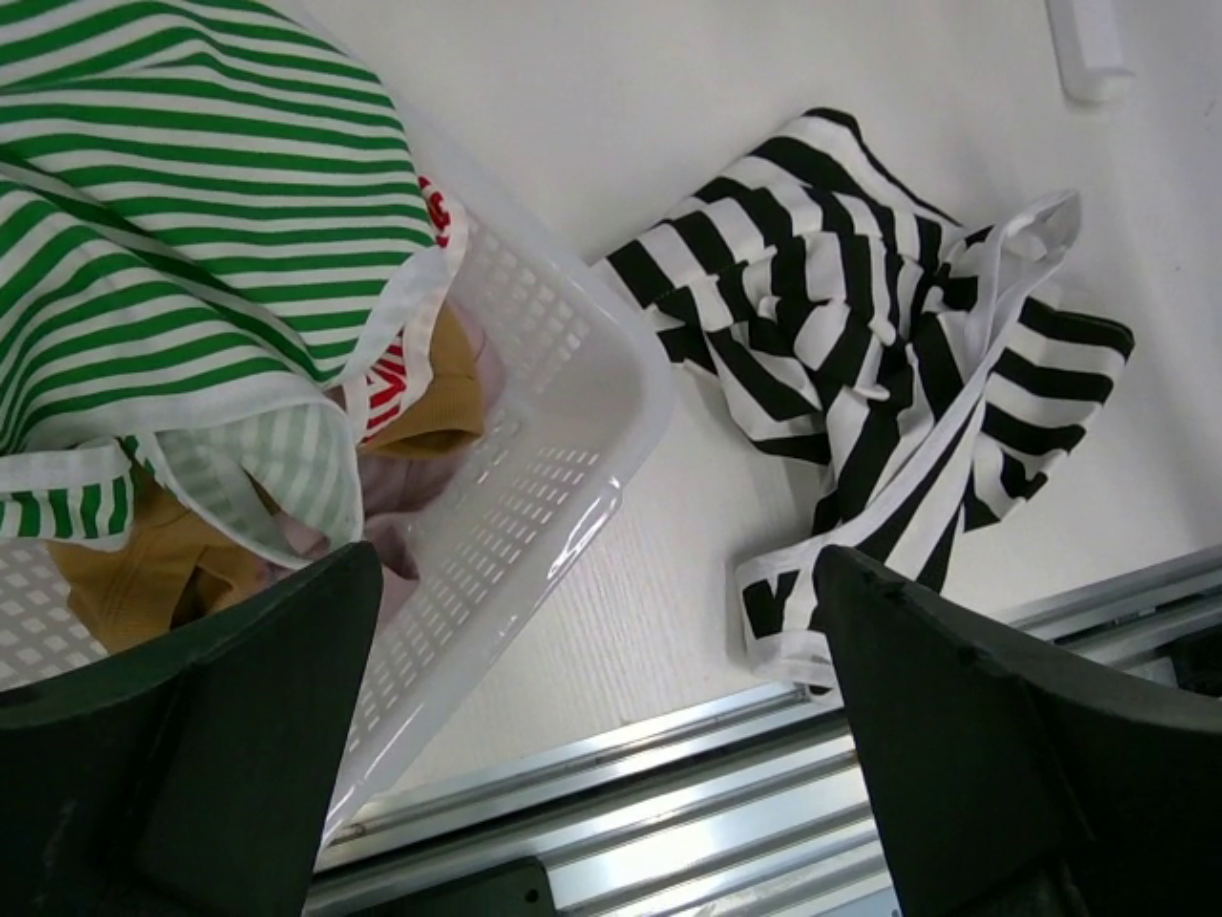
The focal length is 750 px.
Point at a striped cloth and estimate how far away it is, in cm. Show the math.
Position in the image: (881, 348)
Endpoints: (794, 122), (956, 536)
Size in the image = sqrt((956 - 794)**2 + (536 - 122)**2) = 445 px
True size ~ 25.2 cm
Distance from the camera = focal length * true size / size in the image = 750 * 25.2 / 445 = 42.5 cm
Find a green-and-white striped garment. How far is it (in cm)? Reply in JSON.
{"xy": [218, 249], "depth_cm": 22.5}
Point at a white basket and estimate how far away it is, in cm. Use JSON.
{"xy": [583, 411], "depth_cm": 33.4}
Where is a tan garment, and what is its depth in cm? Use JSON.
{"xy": [180, 572], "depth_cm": 29.7}
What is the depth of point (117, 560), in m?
0.288
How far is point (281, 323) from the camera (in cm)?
23.4
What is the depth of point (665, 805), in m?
0.394
